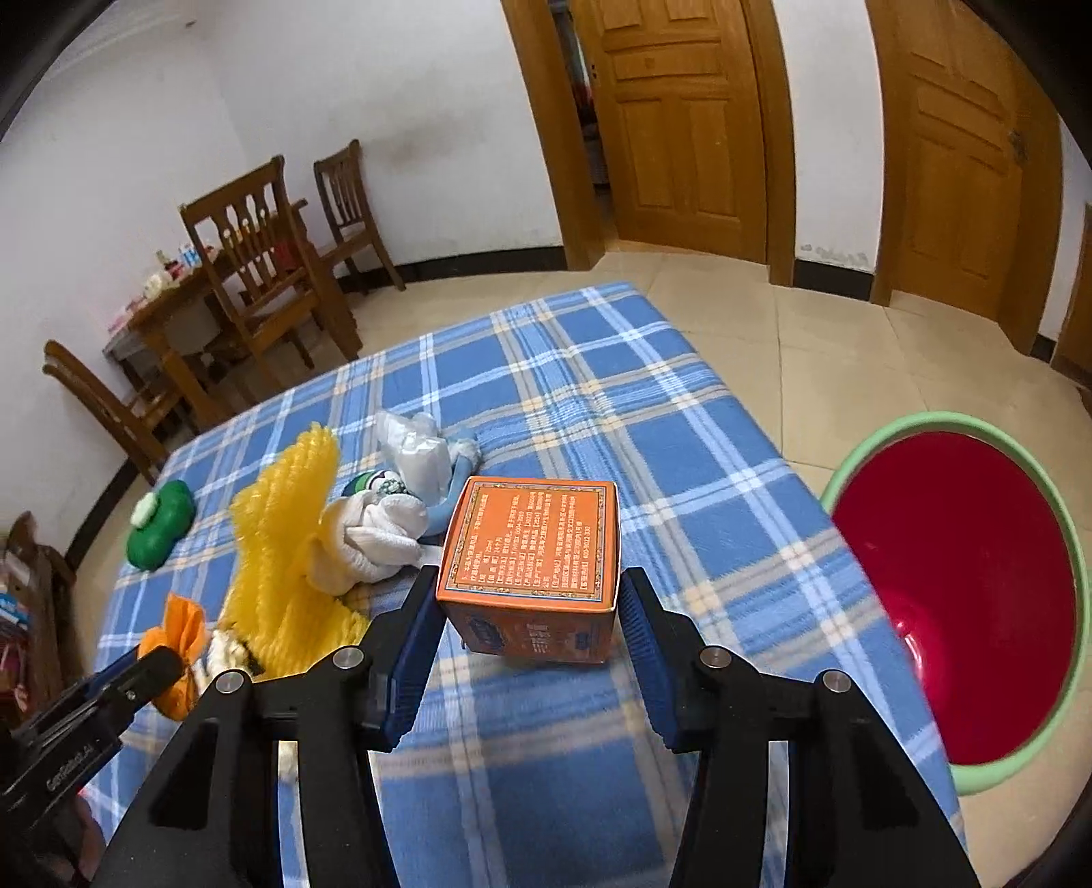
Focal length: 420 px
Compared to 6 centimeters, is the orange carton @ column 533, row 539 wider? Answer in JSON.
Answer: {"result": false}
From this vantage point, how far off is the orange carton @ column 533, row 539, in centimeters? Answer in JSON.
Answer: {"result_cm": 11.4}
